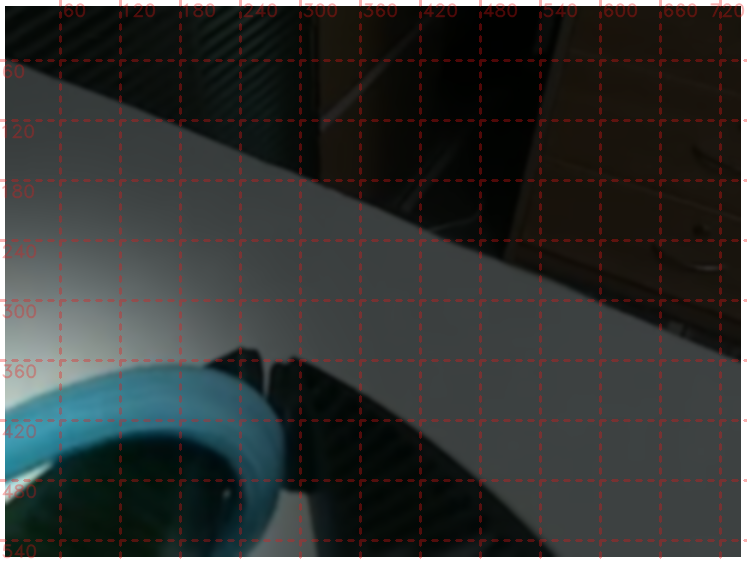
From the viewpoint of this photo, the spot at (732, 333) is 151.0cm away.
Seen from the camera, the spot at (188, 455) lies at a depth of 11.3cm.
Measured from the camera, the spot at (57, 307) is 46.5cm away.
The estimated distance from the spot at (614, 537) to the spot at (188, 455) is 32.0cm.
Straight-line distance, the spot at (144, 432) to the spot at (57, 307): 38.2cm.
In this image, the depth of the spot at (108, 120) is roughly 56.8cm.
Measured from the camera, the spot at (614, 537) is 39.3cm away.
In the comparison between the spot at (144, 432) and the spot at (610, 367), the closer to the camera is the spot at (144, 432).
